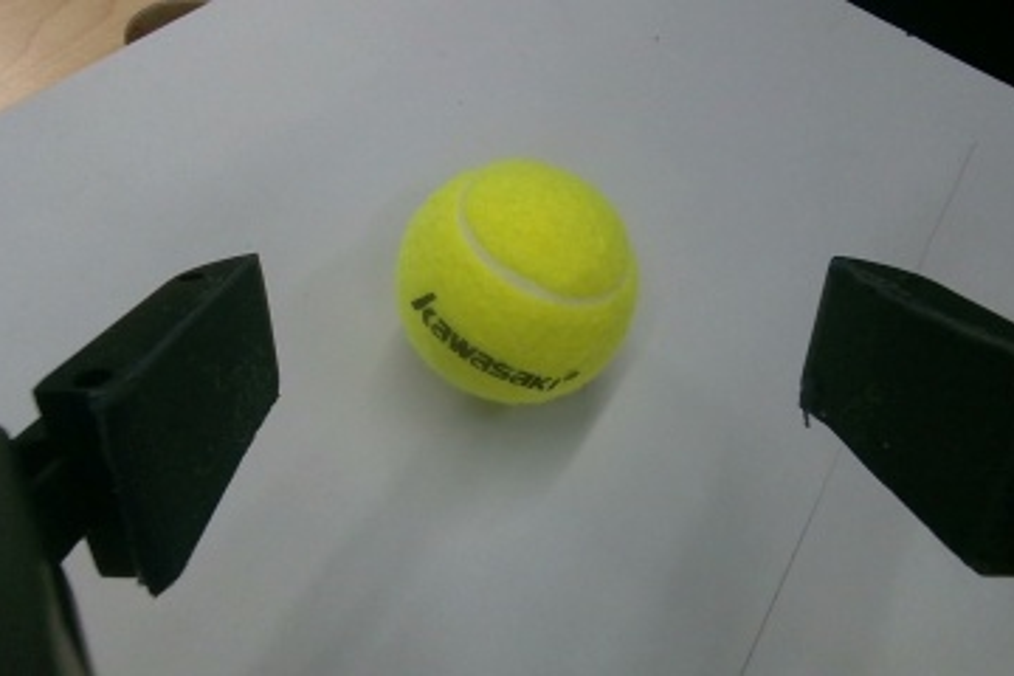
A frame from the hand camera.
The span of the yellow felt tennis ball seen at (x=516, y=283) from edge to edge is 6.1 cm.
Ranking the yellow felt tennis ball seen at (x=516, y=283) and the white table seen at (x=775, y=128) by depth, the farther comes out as the white table.
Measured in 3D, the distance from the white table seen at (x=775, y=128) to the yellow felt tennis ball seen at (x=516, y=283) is 19.6 cm.
